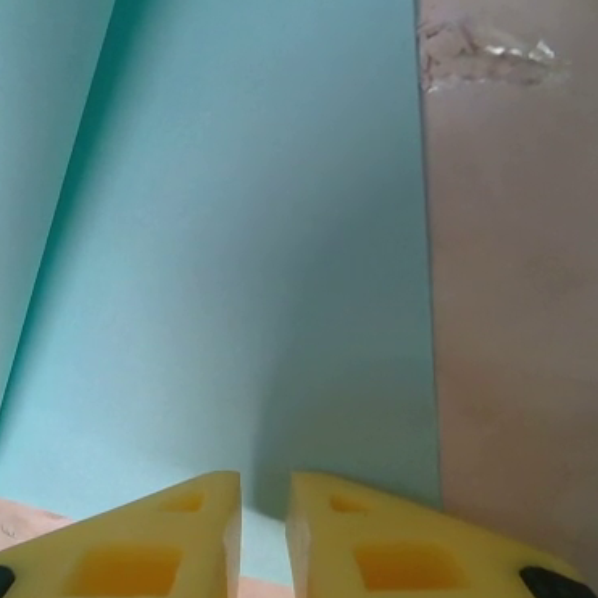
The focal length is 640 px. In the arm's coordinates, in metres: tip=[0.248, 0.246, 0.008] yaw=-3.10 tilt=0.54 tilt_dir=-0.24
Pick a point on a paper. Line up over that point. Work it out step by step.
Paper: at (234, 191)
Where the gripper would land: (274, 497)
Gap right in the picture ≈ -0.005 m
Gap up in the picture ≈ 0.046 m
Picture right, in the arm's axes = (cos(yaw), sin(yaw)) = (cos(-3.10), sin(-3.10)) = (-0.999, -0.042)
Picture up, in the arm's axes = (-sin(yaw), cos(yaw)) = (0.042, -0.999)
Move = gap right · picture right + gap up · picture up = -0.005 · (-0.999, -0.042) + 0.046 · (0.042, -0.999) = (0.007, -0.046) m
New position = tip + move = (0.248, 0.246) + (0.007, -0.046) = (0.255, 0.200) m
Distance to move = √(0.007² + (-0.046)²) = 0.047 m
Already lined up (within 0.02 m)? 0.047 ≥ 0.02, so no
